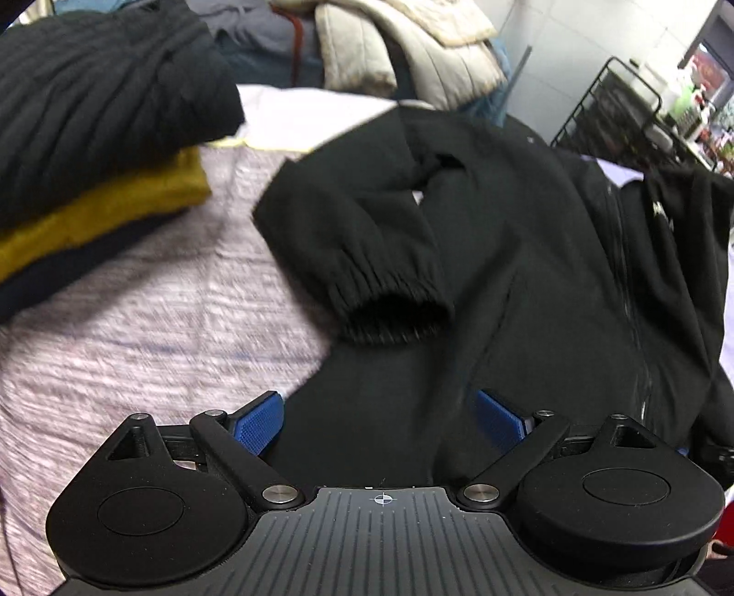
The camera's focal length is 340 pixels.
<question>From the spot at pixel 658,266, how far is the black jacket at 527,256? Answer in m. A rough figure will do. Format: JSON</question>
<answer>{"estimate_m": 0.21}</answer>
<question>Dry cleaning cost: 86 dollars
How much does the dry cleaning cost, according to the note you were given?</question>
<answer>86 dollars</answer>
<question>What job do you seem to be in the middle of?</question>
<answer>Folding clothes</answer>
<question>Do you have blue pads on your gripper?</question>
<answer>Yes</answer>
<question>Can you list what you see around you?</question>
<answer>Black jacket, folded clothes, bedcover, wire basket, bottles</answer>
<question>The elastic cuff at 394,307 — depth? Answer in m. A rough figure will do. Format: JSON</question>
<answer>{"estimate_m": 0.26}</answer>
